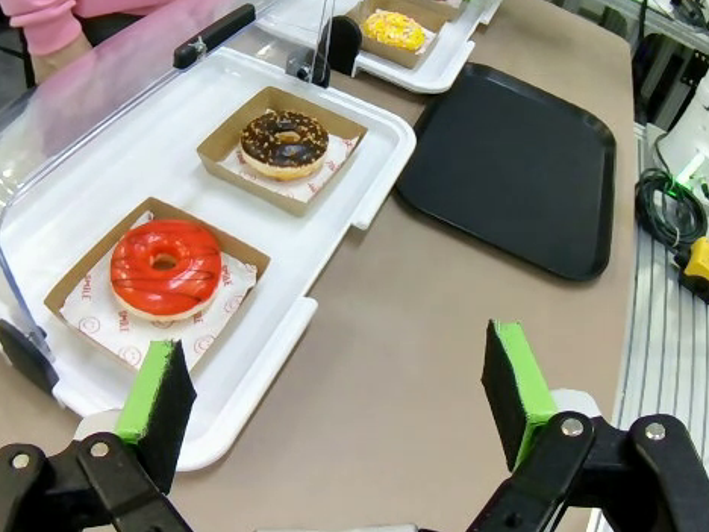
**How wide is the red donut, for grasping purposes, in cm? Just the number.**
8.9

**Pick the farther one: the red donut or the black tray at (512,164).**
black tray

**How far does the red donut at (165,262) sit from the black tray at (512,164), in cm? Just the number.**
42.4

